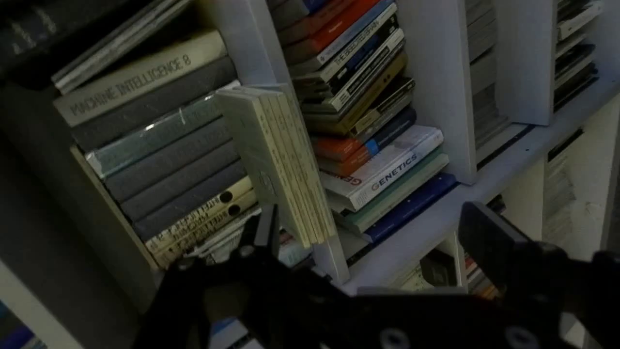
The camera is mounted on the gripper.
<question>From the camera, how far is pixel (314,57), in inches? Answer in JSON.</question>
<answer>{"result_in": 25.0}</answer>
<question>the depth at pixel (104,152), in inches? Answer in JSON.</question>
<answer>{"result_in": 18.8}</answer>
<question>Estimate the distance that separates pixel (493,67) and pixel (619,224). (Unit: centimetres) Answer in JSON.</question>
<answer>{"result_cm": 95.3}</answer>
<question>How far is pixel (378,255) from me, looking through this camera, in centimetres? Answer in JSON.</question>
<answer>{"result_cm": 66.2}</answer>
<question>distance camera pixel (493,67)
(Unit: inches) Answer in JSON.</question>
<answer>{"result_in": 36.2}</answer>
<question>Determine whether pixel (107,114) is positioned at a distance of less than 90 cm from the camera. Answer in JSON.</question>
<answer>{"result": true}</answer>
